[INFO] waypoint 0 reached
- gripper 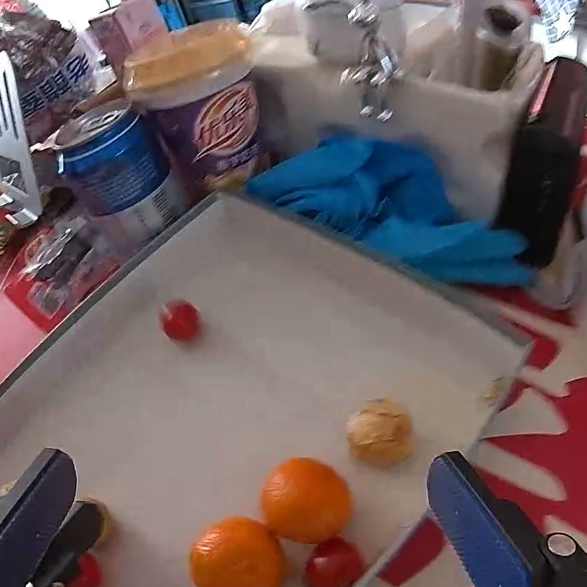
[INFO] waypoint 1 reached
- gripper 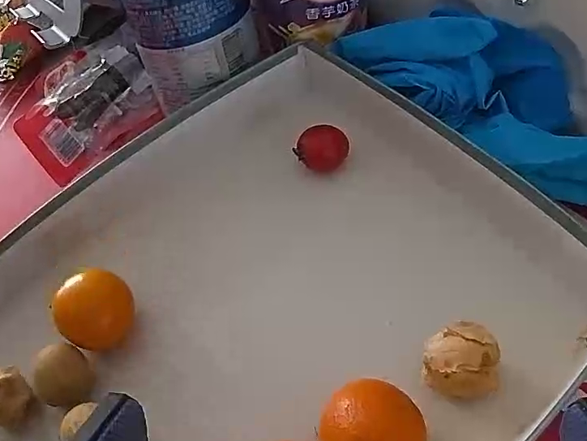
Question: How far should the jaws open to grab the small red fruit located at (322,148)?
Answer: 2.4 centimeters

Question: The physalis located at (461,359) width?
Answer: 2.8 centimeters

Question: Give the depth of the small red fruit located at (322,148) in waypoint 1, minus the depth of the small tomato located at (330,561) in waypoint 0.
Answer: 9.0 centimeters

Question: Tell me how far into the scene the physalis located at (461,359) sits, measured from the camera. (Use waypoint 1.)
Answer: 16.5 centimeters

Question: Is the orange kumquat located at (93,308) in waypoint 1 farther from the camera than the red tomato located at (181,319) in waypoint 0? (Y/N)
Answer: N

